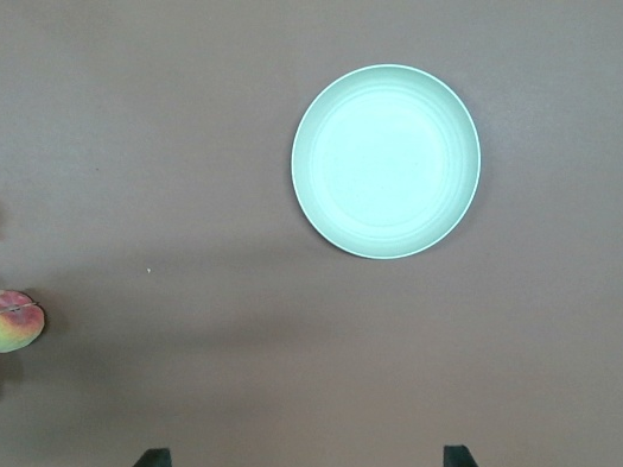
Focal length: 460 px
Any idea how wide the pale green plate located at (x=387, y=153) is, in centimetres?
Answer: Probably around 22.1cm.
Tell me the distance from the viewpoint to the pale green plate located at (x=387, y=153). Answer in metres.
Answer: Roughly 0.555m from the viewpoint.
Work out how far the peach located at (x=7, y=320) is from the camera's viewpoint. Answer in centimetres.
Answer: Somewhere near 56.6cm.
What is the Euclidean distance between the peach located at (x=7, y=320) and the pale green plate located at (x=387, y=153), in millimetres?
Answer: Close to 512mm.
